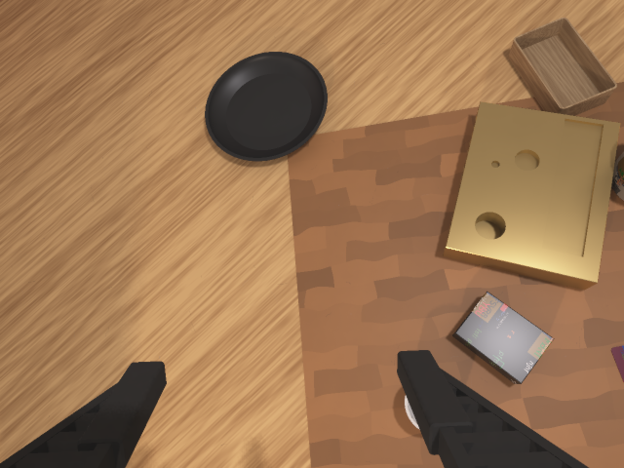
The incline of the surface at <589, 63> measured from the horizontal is 90 deg.
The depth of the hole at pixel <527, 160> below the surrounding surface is 0.7 centimeters.
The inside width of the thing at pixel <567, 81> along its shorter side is 6.0 centimeters.
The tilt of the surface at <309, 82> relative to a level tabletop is 33 deg.
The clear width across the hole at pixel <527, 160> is 2.4 centimeters.
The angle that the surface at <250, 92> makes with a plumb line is 90 deg.
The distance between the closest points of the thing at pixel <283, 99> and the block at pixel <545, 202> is 16.9 centimeters.
